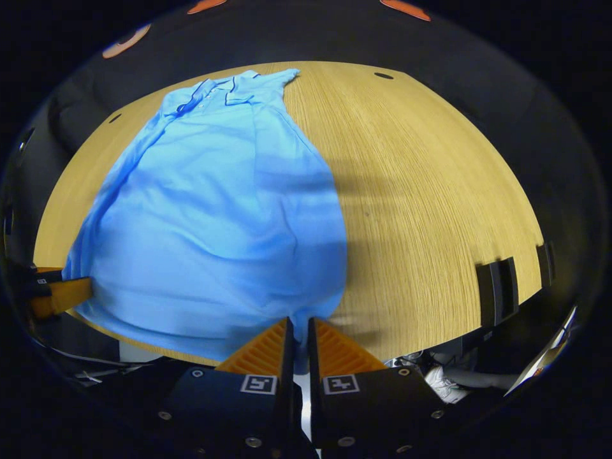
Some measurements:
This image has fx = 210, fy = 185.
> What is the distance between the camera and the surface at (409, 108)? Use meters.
0.26
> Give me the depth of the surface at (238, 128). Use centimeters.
21
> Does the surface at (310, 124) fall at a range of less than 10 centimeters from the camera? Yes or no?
no
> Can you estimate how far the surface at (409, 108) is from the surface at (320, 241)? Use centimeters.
33
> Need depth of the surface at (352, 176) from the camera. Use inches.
7
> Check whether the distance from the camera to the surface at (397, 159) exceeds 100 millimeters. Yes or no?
yes
